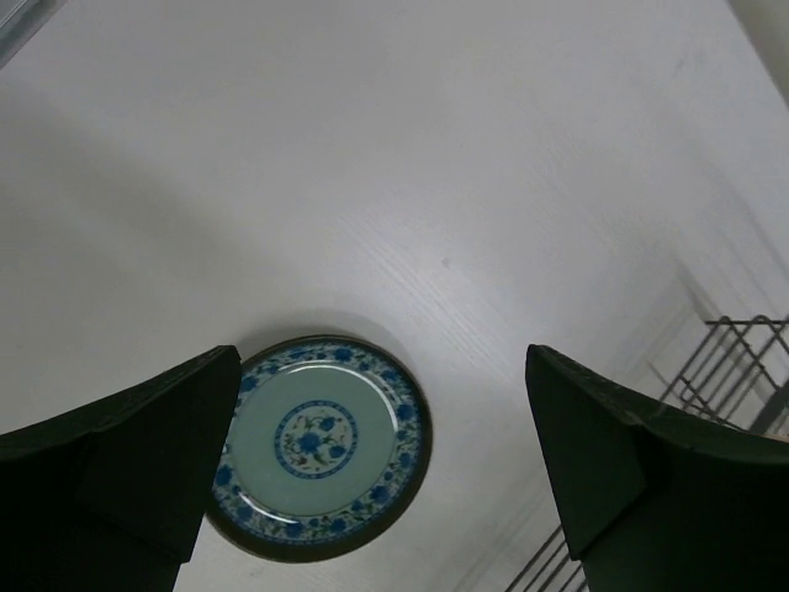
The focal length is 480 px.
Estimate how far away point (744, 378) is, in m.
0.43
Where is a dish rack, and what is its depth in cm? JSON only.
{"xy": [732, 381], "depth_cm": 42.7}
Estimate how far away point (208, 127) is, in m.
0.27
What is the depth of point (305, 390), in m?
0.30
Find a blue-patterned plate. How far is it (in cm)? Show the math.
Location: (324, 461)
Endpoints: (298, 561), (355, 340)
Size in the image = √((355 − 298)² + (561 − 340)²) = 228 px
Physical size ≈ 14.8 cm
Depth = focal length × physical size ÷ size in the image = 480 × 14.8 ÷ 228 = 31.2 cm
